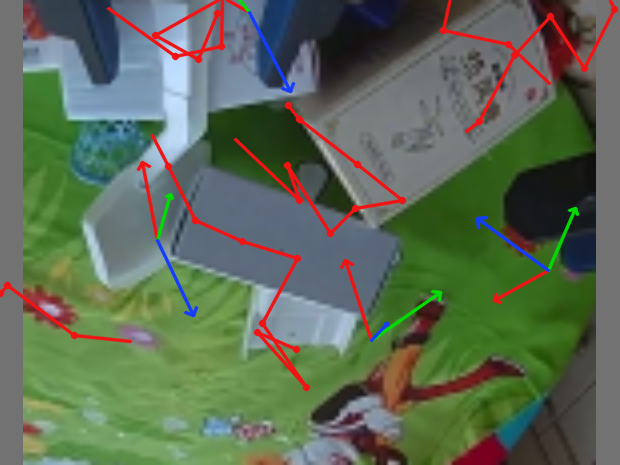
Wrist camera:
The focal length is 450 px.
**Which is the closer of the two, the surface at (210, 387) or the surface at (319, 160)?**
the surface at (319, 160)

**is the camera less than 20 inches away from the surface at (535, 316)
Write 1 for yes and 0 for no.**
1

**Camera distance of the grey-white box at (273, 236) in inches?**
6.2 inches

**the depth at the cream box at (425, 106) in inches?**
5.6 inches

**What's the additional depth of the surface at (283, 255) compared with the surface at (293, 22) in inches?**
2.9 inches

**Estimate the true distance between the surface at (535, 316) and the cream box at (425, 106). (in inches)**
8.0 inches

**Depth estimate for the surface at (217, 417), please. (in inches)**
12.5 inches

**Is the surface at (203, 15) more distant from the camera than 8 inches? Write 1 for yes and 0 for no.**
0

